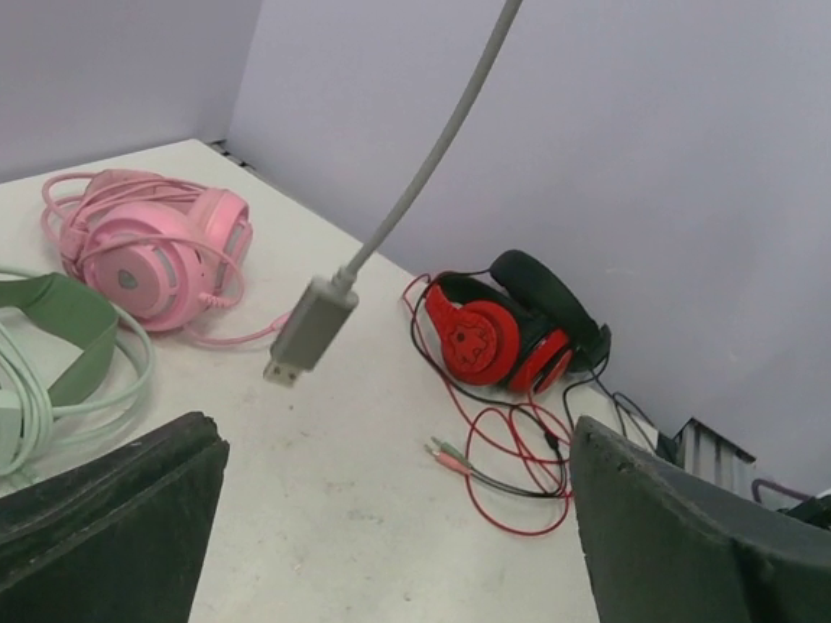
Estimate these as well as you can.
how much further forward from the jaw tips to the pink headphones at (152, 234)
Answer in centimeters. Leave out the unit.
28.3
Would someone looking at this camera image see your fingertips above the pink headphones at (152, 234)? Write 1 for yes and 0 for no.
0
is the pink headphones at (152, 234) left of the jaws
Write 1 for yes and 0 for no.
1
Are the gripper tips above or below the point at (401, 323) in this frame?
below
